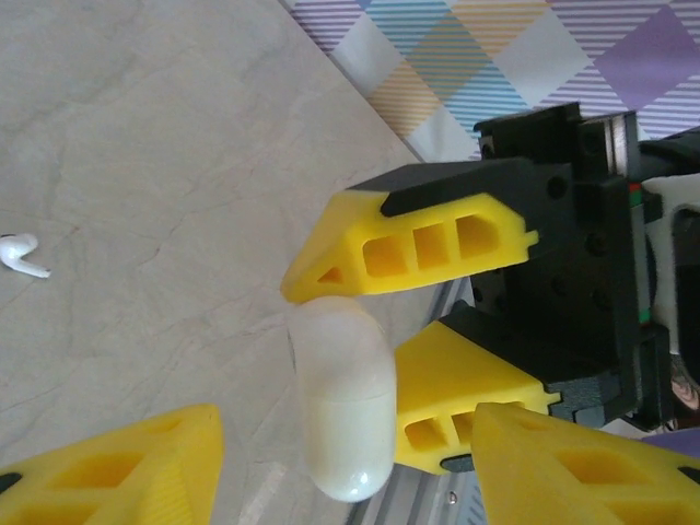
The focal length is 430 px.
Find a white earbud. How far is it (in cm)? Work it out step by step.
Pixel: (20, 252)
Edges: (25, 233), (25, 273)
Apparent span = 273 − 233 = 40 px
True span ≈ 2.5 cm
Depth = focal length × true span / apparent span = 430 × 2.5 / 40 = 26.9 cm
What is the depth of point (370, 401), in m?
0.088
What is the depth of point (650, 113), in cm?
54.8
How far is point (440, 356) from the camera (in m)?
0.136
